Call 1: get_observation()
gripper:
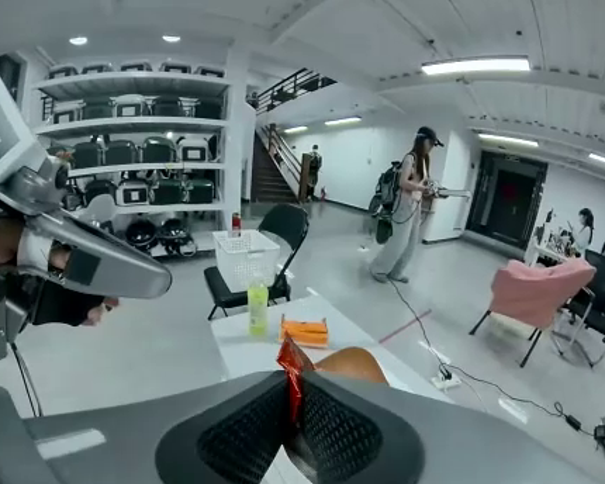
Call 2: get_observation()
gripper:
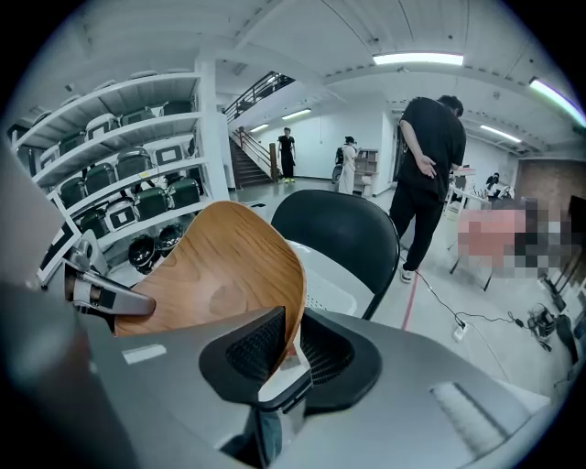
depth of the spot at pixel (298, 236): 0.46 metres
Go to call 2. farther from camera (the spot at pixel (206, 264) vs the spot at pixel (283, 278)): the spot at pixel (206, 264)
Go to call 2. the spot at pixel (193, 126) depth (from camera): 1.05 metres
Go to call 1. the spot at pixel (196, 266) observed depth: 2.05 metres
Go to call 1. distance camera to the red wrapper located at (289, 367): 0.10 metres
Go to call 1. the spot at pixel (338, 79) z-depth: 2.97 metres
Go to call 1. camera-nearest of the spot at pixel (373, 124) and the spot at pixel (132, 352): the spot at pixel (132, 352)
